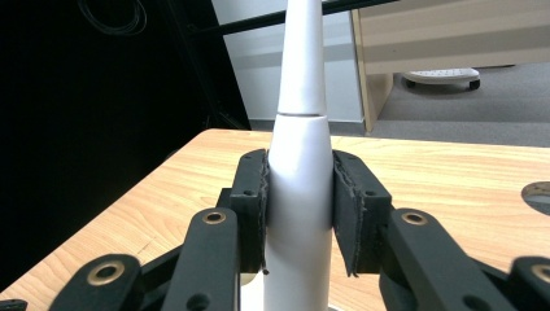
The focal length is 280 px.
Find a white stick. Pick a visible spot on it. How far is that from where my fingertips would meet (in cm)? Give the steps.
Where the fingertips would meet: at (296, 171), depth ≈ 11.2 cm
White stick: at (300, 150), depth ≈ 8.8 cm
Ahead = object depth - fingertip depth = 8.8 - 11.2 = -2.4 cm
Right of the fingertips ≈ -0.1 cm
Down from the fingertips ≈ -0.8 cm
Total distance = √(ahead² + right² + down²) = √((-2.4)² + (-0.1)² + (-0.8)²) = 2.5 cm
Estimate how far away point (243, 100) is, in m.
1.67
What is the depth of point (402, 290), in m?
0.07
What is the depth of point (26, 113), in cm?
94.1
